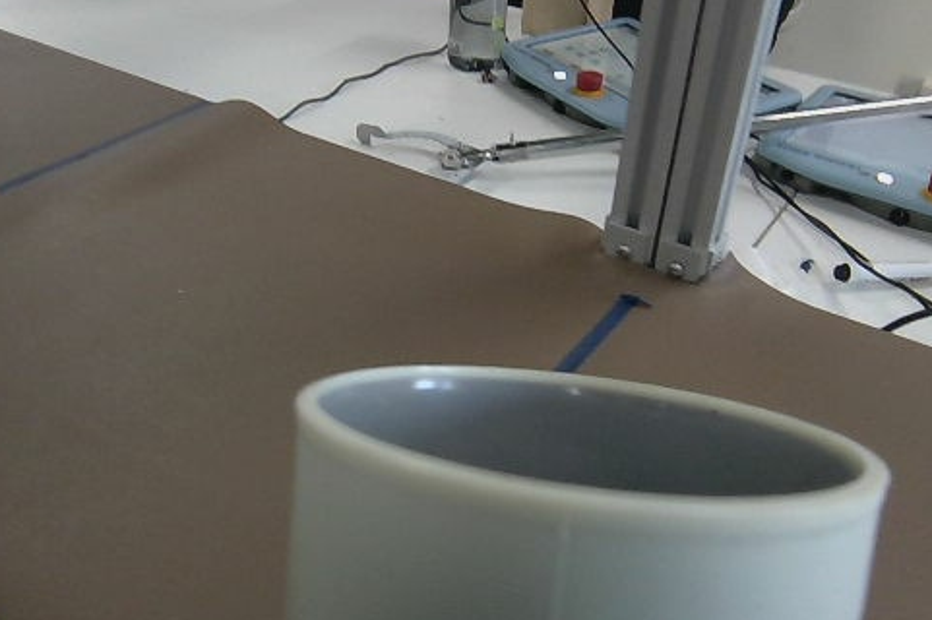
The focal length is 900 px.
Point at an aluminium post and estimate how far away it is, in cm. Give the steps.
Position in the image: (694, 51)
Edges: (639, 41), (763, 71)
Size in the image = √((763 − 639)² + (71 − 41)²) = 128 px
True size ≈ 6.5 cm
Depth = focal length × true size ÷ size in the image = 900 × 6.5 ÷ 128 = 45.7 cm
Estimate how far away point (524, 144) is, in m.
0.876
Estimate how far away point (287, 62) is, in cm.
110.7
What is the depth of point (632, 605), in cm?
10.7
